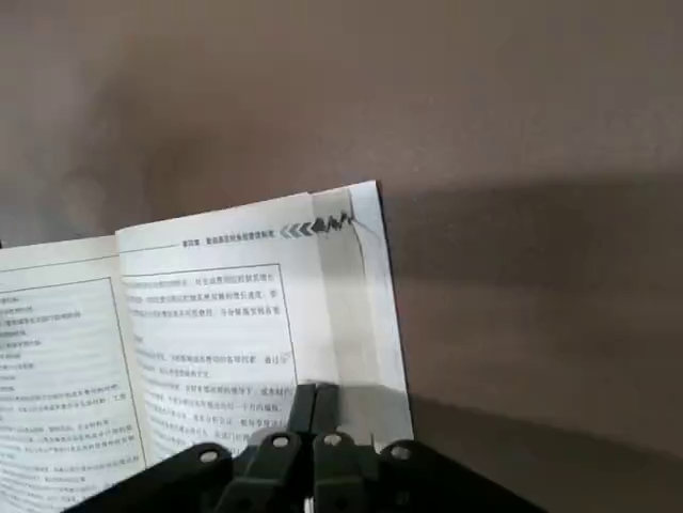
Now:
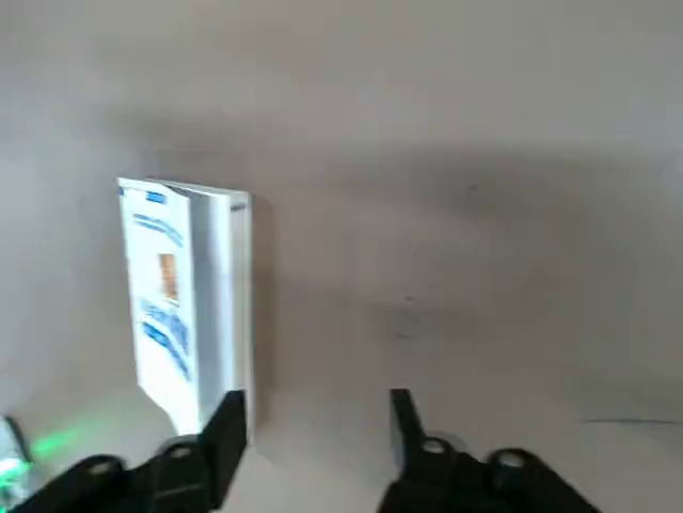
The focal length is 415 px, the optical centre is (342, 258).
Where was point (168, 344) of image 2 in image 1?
out of view
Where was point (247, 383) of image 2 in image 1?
out of view
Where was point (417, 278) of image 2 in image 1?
out of view
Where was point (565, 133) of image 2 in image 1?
out of view
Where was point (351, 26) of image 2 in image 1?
out of view
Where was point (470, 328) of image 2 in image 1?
out of view
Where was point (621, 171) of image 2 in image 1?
out of view
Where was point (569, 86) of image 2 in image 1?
out of view
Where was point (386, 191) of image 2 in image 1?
out of view
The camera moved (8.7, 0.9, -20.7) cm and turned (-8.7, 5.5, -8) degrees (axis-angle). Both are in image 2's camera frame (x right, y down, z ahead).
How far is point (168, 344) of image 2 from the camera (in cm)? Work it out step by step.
In image 1: out of view, so can't triangulate
Depth by eye ≈ 38.7 cm
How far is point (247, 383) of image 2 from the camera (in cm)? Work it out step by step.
In image 1: out of view, so can't triangulate
Depth by eye ≈ 37.9 cm
